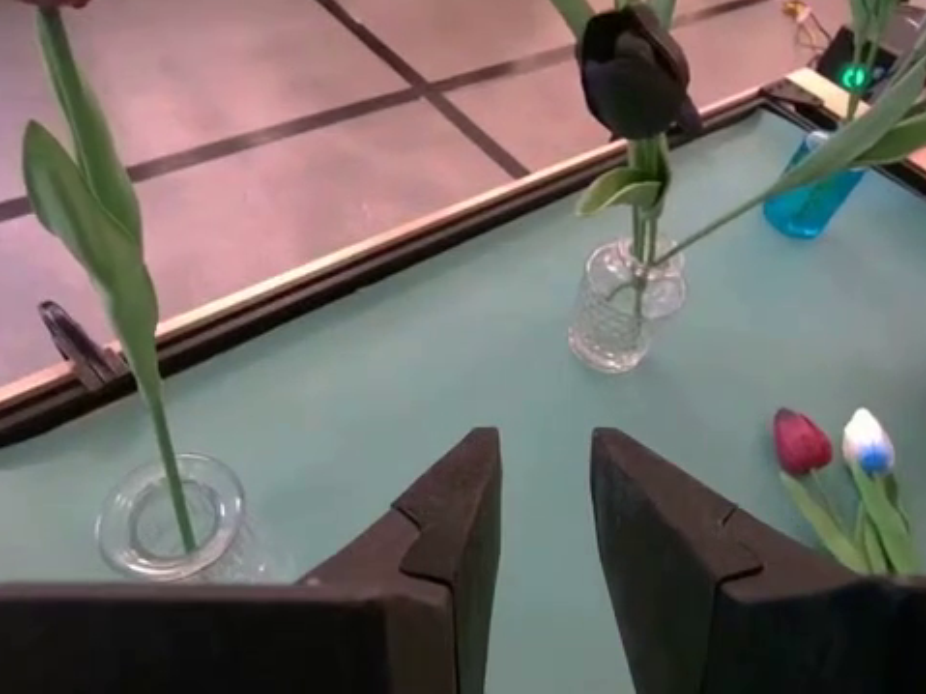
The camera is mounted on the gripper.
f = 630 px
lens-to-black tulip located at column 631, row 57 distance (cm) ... 18.6
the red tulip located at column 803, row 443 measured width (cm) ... 3.5
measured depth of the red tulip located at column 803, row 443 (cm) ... 42.9
